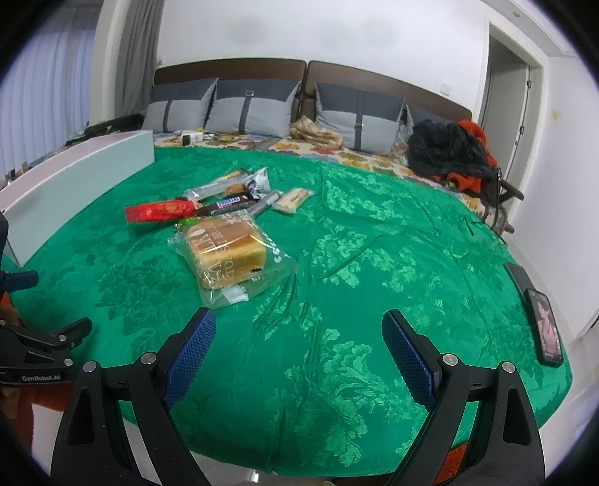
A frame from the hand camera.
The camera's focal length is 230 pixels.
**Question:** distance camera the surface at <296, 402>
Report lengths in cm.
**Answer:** About 14.1 centimetres.

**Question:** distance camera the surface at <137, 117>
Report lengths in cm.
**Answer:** About 135.3 centimetres.

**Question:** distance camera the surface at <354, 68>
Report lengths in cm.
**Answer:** About 117.8 centimetres.

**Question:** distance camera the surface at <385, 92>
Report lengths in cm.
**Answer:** About 121.8 centimetres.

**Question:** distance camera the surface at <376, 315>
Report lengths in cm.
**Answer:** About 22.0 centimetres.

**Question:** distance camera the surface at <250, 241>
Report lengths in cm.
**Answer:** About 19.2 centimetres.

